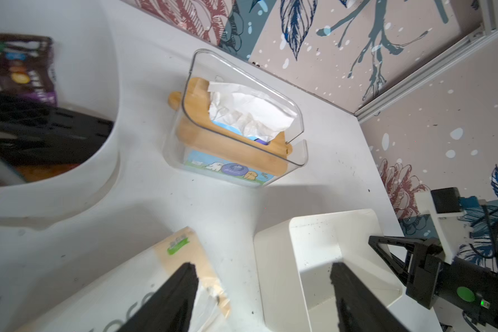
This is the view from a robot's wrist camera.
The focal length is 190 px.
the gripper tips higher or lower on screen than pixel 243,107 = lower
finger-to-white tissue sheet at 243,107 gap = 0.197 m
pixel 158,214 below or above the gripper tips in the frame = above
